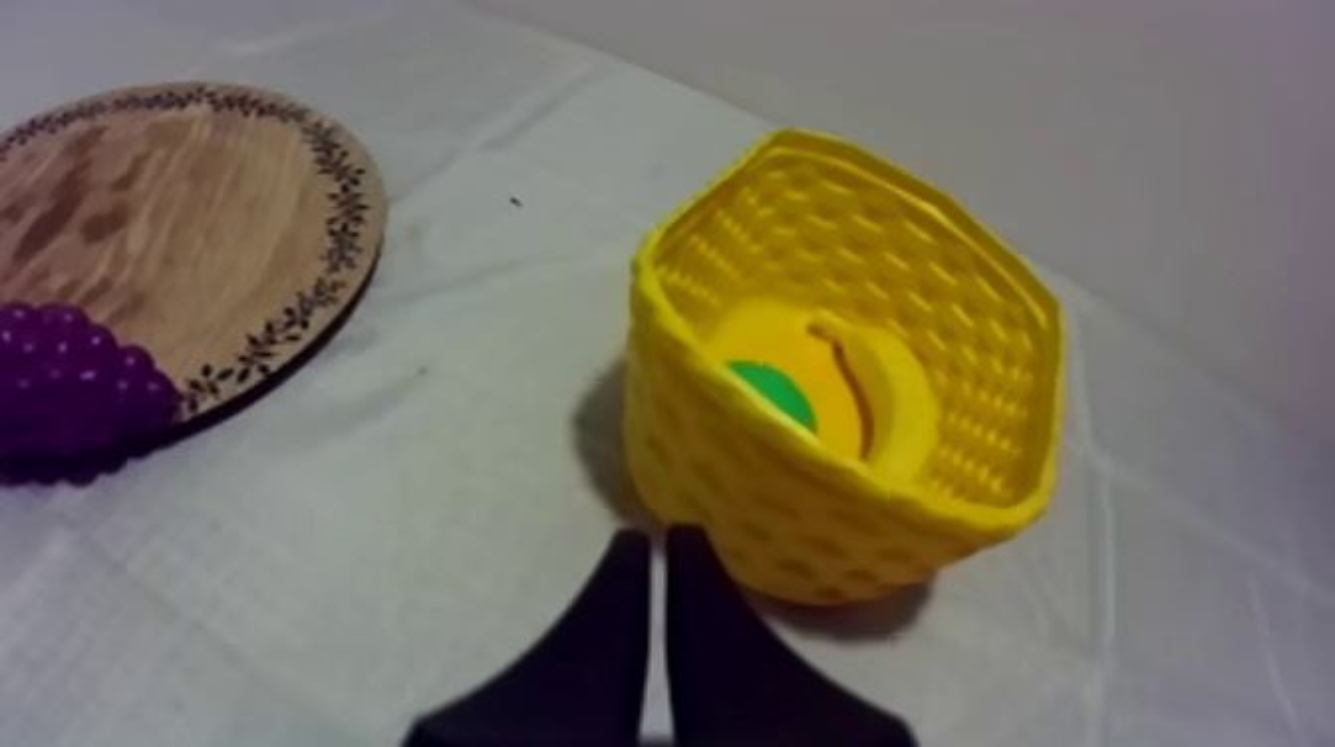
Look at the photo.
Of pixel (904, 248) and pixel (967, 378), pixel (967, 378) is lower.
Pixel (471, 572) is zero centimetres above the table.
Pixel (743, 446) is eight centimetres above the table.
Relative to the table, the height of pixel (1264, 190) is sixteen centimetres.
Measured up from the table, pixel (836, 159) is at ten centimetres.
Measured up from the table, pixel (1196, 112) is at eighteen centimetres.
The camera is twenty-six centimetres above the table.
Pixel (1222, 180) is fifteen centimetres above the table.
